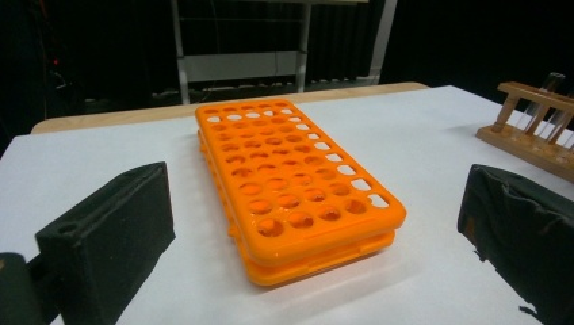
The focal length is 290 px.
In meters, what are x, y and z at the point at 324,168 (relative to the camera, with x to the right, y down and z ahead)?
(0.033, 0.005, 0.266)

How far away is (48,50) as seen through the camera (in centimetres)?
157.7

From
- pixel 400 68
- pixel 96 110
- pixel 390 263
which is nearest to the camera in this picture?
pixel 390 263

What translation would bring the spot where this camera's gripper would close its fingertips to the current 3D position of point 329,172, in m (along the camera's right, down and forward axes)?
(0.029, 0.001, 0.151)

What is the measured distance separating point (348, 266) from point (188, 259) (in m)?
0.13

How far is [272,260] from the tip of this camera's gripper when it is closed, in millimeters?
93

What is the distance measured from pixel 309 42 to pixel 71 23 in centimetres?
153.7

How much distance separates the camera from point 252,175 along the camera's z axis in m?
0.25

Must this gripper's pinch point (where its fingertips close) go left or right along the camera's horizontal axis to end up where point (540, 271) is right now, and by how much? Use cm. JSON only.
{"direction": "right", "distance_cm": 4.7}

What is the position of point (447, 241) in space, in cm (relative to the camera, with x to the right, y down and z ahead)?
(14.6, 7.2, 26.6)

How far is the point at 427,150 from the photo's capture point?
0.41m

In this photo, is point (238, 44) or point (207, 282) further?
point (238, 44)

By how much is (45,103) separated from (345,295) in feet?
4.76

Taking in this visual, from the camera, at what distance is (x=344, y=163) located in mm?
277

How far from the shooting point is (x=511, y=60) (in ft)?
3.32

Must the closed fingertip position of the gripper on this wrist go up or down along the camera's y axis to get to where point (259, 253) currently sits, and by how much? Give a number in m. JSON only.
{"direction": "down", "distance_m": 0.050}

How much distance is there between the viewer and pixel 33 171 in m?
0.31

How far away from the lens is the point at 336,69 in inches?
99.98

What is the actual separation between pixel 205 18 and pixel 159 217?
1.99m

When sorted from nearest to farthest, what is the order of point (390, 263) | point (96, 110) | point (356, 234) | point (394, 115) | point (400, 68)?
point (356, 234) → point (390, 263) → point (394, 115) → point (400, 68) → point (96, 110)

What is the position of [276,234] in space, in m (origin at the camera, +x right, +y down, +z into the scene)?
(-0.007, 0.049, 0.200)

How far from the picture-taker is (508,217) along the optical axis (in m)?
0.07

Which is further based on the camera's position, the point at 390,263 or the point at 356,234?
the point at 390,263

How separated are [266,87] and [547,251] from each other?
2366 mm

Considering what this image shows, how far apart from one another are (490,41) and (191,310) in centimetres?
130.4

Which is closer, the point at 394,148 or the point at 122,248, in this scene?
the point at 122,248

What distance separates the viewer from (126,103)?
1.67 m
